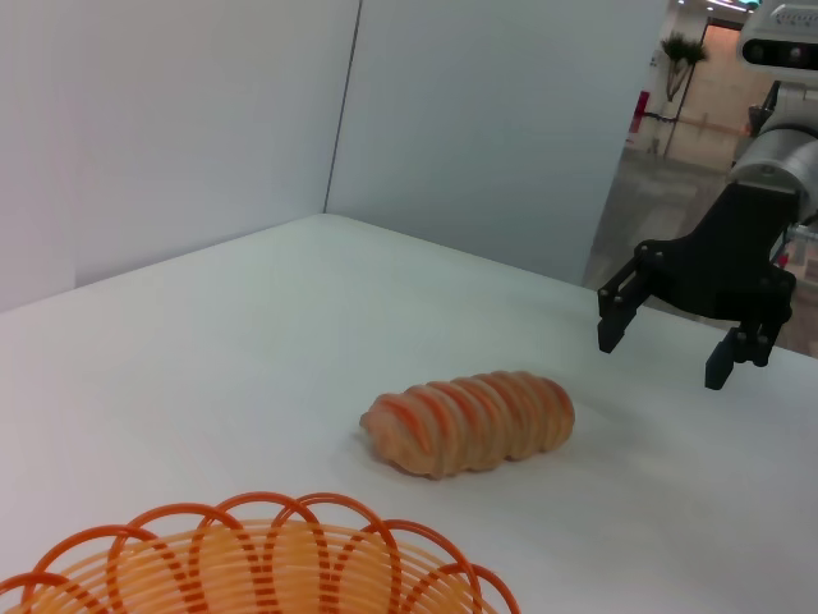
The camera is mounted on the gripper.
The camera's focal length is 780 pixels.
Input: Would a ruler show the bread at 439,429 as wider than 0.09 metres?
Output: no
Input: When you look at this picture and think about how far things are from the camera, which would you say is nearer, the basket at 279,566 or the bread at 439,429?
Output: the basket
